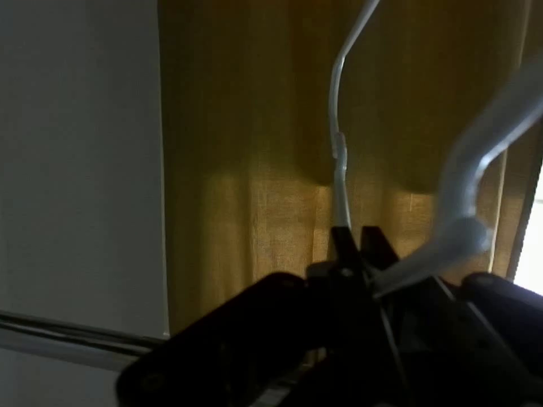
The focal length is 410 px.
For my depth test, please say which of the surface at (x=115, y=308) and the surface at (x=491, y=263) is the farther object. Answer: the surface at (x=115, y=308)
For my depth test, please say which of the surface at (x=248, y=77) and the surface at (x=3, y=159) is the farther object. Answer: the surface at (x=3, y=159)
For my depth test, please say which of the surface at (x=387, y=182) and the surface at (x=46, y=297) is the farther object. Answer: the surface at (x=46, y=297)
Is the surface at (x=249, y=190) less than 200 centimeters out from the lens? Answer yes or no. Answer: yes
